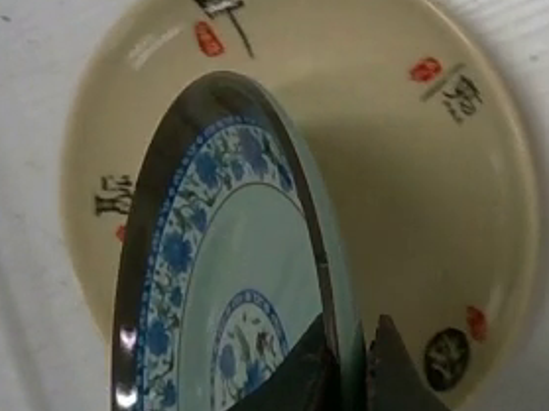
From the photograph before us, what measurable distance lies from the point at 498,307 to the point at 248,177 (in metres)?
0.077

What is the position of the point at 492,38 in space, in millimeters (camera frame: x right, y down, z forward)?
(59, -45, 205)

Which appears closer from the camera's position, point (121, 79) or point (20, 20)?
point (121, 79)

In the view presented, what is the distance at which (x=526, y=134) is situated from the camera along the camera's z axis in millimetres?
204

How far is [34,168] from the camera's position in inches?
11.24

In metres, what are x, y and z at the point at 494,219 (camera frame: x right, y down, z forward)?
(0.059, 0.004, 0.203)

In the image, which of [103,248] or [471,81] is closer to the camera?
[471,81]

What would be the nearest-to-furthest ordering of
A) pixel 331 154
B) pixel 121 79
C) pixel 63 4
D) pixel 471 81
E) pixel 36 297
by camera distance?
1. pixel 471 81
2. pixel 331 154
3. pixel 121 79
4. pixel 63 4
5. pixel 36 297

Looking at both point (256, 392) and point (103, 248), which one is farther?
point (103, 248)

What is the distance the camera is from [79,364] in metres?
0.288

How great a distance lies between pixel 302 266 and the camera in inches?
6.52

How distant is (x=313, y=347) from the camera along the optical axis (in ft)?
0.410

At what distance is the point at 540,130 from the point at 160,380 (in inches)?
4.86

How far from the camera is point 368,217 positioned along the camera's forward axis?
0.732ft

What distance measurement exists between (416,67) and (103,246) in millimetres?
117

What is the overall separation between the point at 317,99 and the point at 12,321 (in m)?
0.151

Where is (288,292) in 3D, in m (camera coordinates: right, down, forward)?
(0.003, 0.019, 0.170)

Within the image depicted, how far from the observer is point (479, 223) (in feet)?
0.673

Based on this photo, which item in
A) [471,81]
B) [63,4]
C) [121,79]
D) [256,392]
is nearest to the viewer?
[256,392]

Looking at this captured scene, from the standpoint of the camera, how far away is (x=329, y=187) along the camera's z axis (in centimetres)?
22.8

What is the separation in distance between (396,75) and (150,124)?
8.1 cm

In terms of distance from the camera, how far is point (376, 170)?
0.221 m

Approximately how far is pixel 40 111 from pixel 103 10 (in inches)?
1.70
